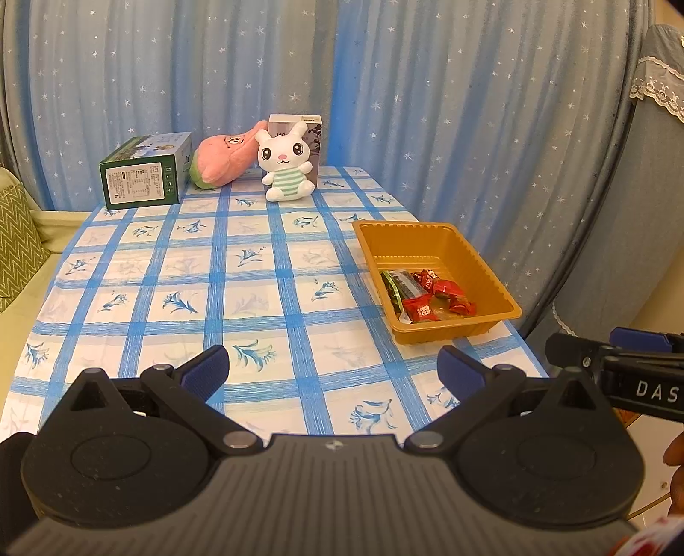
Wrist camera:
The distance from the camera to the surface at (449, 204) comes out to 110.5 cm.
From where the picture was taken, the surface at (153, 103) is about 83.4 cm away.
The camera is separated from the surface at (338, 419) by 33.7 cm.
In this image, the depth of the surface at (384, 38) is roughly 77.7 cm.
